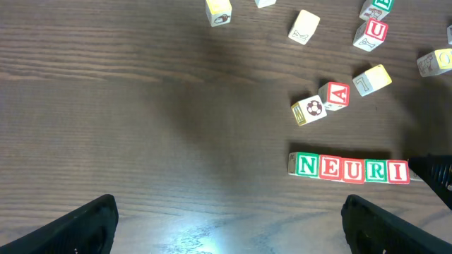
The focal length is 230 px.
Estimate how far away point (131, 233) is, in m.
0.287
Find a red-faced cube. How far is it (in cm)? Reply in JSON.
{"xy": [335, 91], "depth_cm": 30.6}
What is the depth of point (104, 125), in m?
0.308
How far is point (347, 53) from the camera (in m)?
0.351
